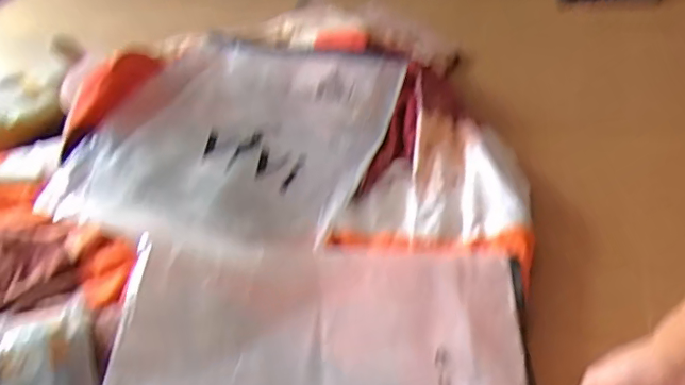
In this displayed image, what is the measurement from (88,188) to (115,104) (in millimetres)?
192

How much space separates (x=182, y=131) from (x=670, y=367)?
0.677m

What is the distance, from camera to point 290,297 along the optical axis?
0.637 m

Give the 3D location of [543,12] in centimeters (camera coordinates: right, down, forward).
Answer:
(34.9, -31.4, 103.8)

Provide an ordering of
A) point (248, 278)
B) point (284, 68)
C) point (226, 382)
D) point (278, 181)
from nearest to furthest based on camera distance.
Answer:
point (226, 382) < point (248, 278) < point (278, 181) < point (284, 68)

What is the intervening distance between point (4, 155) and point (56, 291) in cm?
34.9

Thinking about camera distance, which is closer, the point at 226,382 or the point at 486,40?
the point at 226,382

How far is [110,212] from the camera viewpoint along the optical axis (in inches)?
28.34

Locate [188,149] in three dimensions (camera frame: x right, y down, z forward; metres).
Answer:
(-0.219, -0.061, 0.848)

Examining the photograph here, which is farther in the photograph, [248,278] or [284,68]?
[284,68]

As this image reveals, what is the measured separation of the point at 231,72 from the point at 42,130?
0.386 meters

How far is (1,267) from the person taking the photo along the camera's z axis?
786 millimetres

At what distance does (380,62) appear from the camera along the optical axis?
87.5 cm

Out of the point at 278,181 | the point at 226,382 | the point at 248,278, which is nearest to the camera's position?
the point at 226,382

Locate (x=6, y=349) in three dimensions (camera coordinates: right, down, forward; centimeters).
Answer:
(-33.6, 15.7, 59.7)

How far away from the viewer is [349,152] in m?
0.808

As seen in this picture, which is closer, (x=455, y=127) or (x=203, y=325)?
(x=203, y=325)

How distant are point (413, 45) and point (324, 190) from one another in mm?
400

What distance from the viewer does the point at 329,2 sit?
1.221 m

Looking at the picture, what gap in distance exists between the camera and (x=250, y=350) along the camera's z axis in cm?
60.0

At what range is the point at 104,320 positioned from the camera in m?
0.670

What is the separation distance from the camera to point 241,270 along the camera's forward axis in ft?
2.130

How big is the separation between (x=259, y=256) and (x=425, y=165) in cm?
23.9
